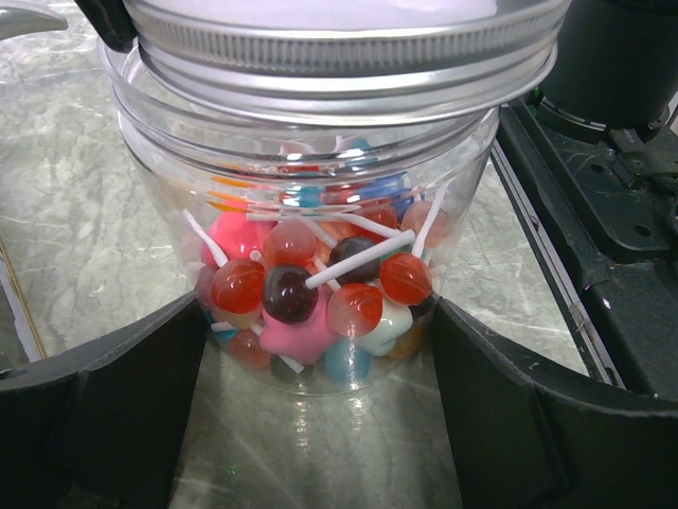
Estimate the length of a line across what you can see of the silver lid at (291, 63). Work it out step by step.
Physical size: about 7.0 cm
Edges: (145, 63), (553, 63)
Apparent size = 553 - 145 = 408 px
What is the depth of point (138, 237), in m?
0.178
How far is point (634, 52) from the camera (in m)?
0.177
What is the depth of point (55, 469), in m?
0.069
